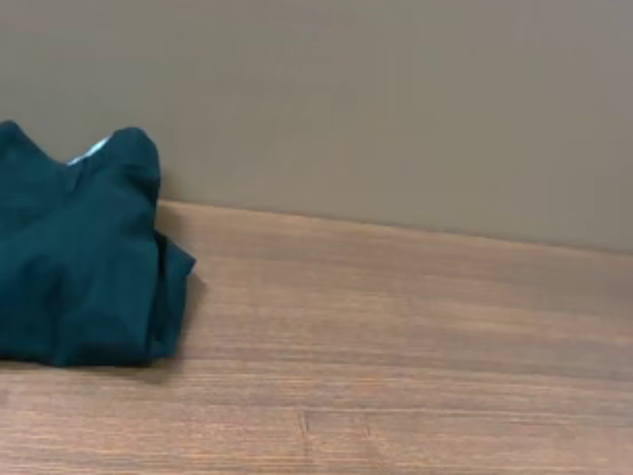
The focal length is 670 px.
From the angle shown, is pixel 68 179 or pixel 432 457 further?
pixel 68 179

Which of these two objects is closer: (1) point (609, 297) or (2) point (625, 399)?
(2) point (625, 399)

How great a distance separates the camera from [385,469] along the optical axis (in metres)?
0.351

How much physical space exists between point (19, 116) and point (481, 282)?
1.367 feet

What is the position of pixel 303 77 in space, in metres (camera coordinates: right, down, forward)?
(-0.011, -0.135, 0.578)

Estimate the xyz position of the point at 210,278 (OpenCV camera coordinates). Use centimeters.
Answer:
(-7.9, 3.1, 49.8)

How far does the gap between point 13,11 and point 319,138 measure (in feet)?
0.869

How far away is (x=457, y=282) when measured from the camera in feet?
1.875

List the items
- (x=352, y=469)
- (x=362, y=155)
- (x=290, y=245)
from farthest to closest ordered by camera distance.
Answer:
(x=362, y=155) → (x=290, y=245) → (x=352, y=469)

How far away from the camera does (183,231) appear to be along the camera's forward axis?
56.0 centimetres

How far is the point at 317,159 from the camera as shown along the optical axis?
0.616 meters

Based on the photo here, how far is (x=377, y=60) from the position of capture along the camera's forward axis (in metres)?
0.579

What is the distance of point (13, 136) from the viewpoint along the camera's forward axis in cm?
55.0

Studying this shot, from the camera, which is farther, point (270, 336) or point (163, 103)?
point (163, 103)

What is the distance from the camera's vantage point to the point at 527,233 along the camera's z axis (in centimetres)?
68.4

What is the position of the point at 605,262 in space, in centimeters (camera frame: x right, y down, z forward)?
(29.1, 2.5, 67.1)

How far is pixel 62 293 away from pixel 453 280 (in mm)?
329

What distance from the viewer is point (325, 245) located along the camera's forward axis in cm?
58.7

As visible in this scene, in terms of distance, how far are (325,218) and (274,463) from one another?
327 mm

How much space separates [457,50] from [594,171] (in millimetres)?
195

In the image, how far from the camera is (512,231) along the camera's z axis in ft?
2.233

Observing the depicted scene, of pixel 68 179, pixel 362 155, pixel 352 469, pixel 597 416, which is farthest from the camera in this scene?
pixel 362 155

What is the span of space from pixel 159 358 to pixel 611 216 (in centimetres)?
50.0
